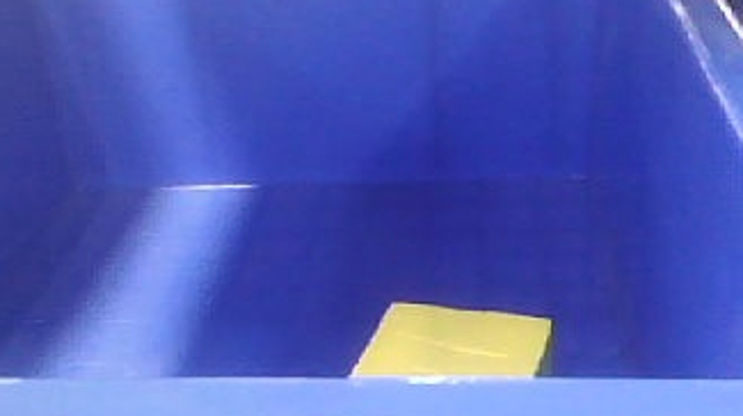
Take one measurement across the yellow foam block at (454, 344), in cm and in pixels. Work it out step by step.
Real size ≈ 6.4 cm
Endpoints: (371, 338), (549, 351)
Apparent size = √((549 − 371)² + (351 − 338)²) = 178 px
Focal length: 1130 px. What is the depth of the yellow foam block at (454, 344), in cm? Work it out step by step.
Distance from the camera = focal length × real size ÷ apparent size = 1130 × 6.4 ÷ 178 = 40.6 cm
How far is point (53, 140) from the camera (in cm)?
64.3
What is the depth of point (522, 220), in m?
0.609
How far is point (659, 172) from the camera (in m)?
0.427
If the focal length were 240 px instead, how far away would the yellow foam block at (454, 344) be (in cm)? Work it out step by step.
Distance from the camera = focal length × real size ÷ apparent size = 240 × 6.4 ÷ 178 = 8.6 cm
